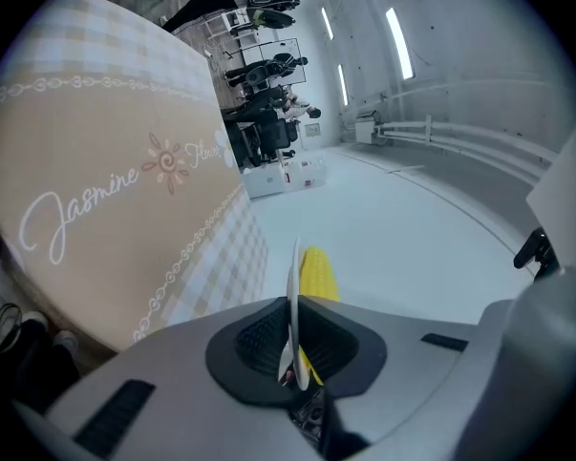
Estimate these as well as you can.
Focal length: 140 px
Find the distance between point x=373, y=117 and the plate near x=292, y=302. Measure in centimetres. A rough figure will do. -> I get 327 centimetres.
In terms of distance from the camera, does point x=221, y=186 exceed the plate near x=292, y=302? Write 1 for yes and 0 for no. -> 1
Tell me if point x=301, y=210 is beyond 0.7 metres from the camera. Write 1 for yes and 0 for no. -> 1
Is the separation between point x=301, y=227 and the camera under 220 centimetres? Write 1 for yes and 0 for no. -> 1
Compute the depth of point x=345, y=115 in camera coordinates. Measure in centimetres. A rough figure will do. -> Around 307 centimetres.
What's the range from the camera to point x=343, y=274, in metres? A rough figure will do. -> Roughly 0.56 metres from the viewpoint.
